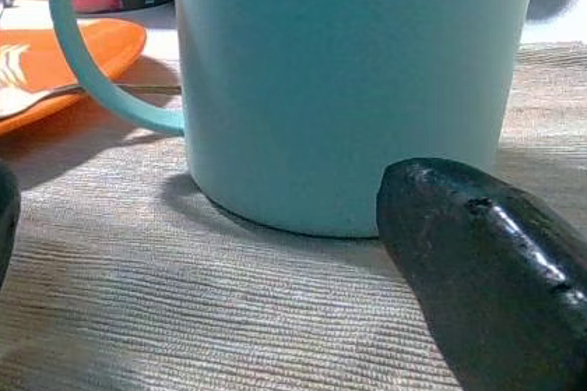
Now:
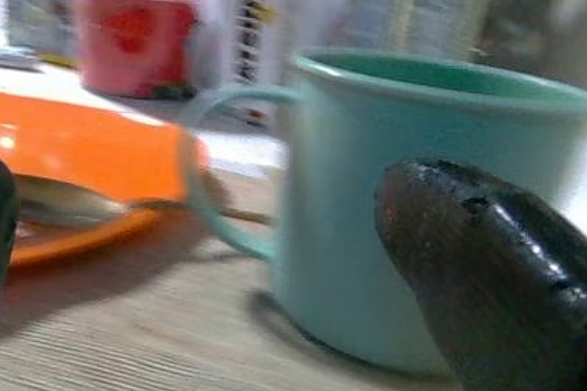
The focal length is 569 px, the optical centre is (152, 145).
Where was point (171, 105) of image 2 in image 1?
[146, 12]
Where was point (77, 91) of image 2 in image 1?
[48, 16]
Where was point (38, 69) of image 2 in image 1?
[11, 4]
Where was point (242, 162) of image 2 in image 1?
hidden
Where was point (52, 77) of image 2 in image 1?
[25, 9]
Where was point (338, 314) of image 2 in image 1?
[251, 168]
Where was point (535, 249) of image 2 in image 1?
on the gripper
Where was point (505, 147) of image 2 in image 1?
out of view
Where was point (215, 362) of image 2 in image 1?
[106, 245]
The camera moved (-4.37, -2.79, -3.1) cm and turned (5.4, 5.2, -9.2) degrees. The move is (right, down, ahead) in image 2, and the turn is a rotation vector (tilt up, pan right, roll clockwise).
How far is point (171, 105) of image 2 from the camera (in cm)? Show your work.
Same point in image 1: (146, 12)
Lens distortion: small
Without the rotation = (146, 12) rotated by (-5.4, -5.2, 9.2) degrees = (112, 64)
Parallax in x = 112 − 171 = -59 px
Pixels from centre = 112 − 152 = -40 px
Depth = (focal length × move right − pixels from centre × move ahead) / parallax = (569 × (-4.37) − (-40) × (-3.1)) / (-59) = (-2486.53 − 124) / (-59) = -2610.53 / (-59) = 44.2 cm
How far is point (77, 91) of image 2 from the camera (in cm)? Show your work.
Same point in image 1: (48, 16)
Lens distortion: small
Without the rotation = (48, 16) rotated by (-5.4, -5.2, 9.2) degrees = (14, 50)
Parallax in x = 14 − 77 = -63 px
Pixels from centre = 14 − 152 = -138 px
Depth = (focal length × move right − pixels from centre × move ahead) / parallax = (569 × (-4.37) − (-138) × (-3.1)) / (-63) = (-2486.53 − 427.8) / (-63) = -2914.33 / (-63) = 46.3 cm
